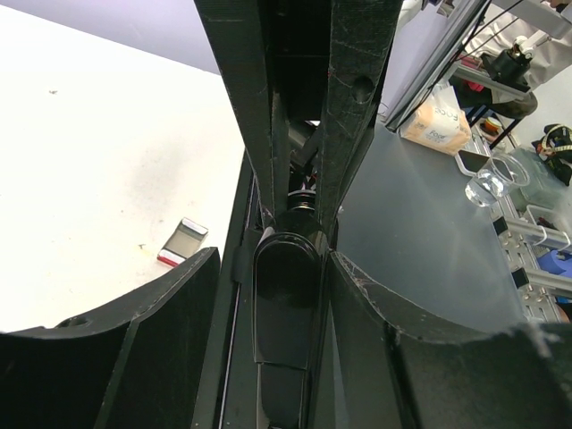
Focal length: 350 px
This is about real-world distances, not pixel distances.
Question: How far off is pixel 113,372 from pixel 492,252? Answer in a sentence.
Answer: Taking depth into account, pixel 492,252 and pixel 113,372 are 75.3cm apart.

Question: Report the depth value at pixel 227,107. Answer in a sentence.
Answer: Pixel 227,107 appears at a camera distance of 66.4cm.

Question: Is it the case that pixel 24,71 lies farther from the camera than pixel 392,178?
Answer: No.

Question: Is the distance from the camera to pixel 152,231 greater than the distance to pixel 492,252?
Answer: No.

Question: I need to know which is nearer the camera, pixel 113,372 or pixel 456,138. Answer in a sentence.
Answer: From the camera's viewpoint, the closer of pixel 113,372 and pixel 456,138 is pixel 113,372.

